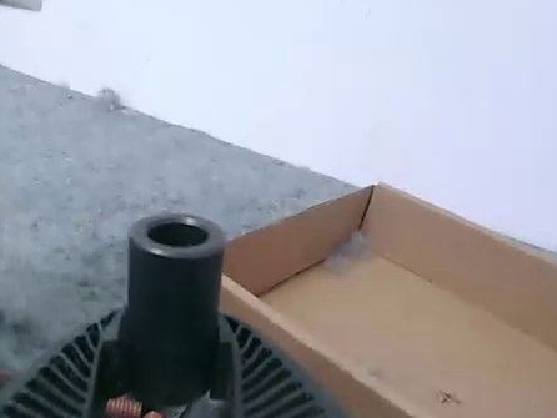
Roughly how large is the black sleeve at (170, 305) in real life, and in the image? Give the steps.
Physical size ≈ 3.9 cm
Edges: (162, 406), (178, 213)
Size in pixels = √((178 − 162)² + (406 − 213)²) = 194 px
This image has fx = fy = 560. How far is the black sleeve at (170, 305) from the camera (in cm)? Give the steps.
Distance from the camera = focal length × physical size ÷ size in pixels = 560 × 3.9 ÷ 194 = 11.3 cm
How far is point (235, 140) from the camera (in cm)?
52.5
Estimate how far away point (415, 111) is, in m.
0.43
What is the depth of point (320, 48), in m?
0.46
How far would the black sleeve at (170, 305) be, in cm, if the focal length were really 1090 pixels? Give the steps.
Distance from the camera = focal length × physical size ÷ size in pixels = 1090 × 3.9 ÷ 194 = 21.9 cm
